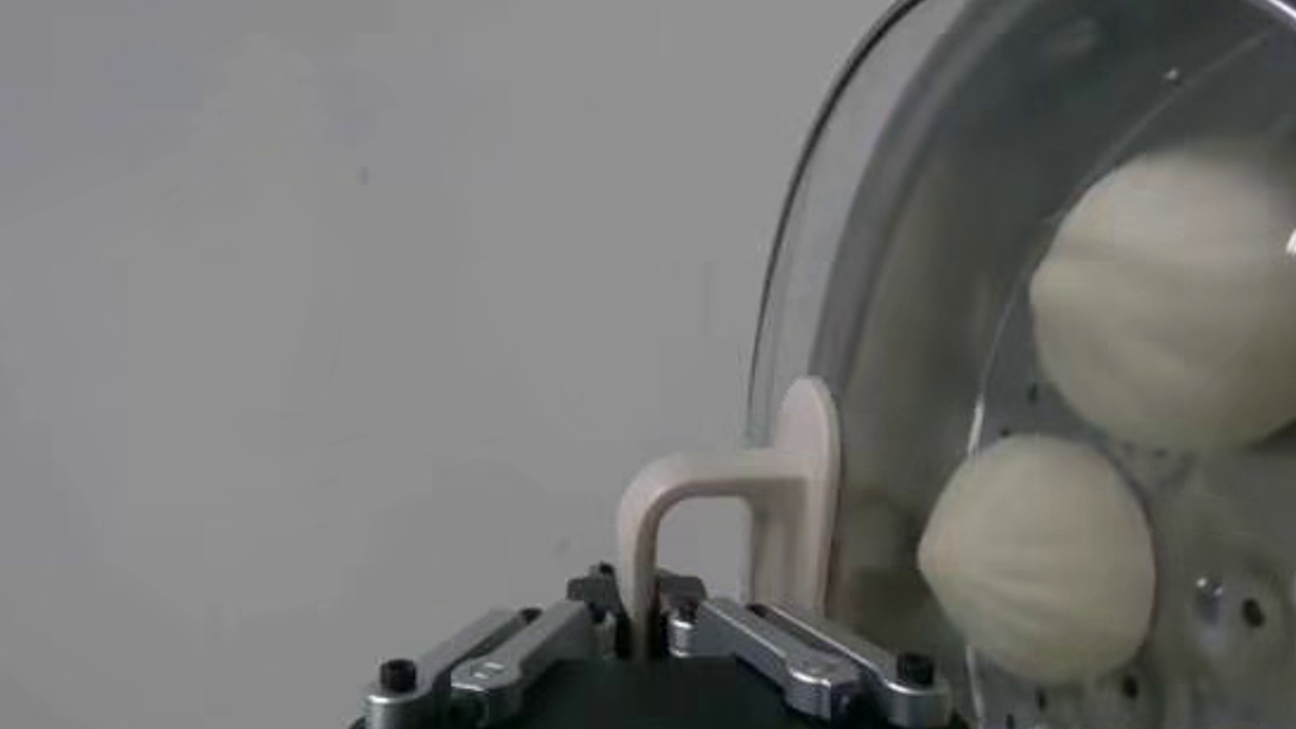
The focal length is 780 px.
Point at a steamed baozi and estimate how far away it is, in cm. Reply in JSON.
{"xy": [1038, 559], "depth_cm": 23.2}
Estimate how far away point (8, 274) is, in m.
0.477
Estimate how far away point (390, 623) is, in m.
0.512
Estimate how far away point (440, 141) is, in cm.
47.8
